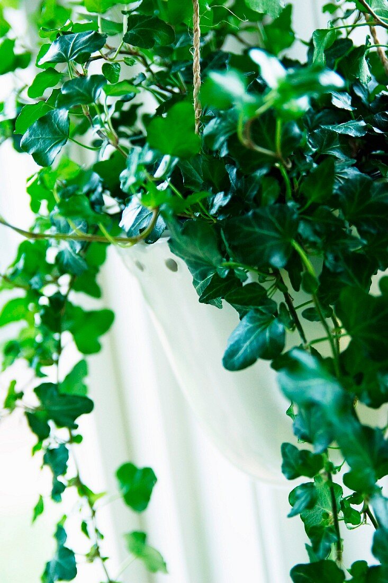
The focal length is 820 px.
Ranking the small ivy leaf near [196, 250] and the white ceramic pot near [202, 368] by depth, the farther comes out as the white ceramic pot.
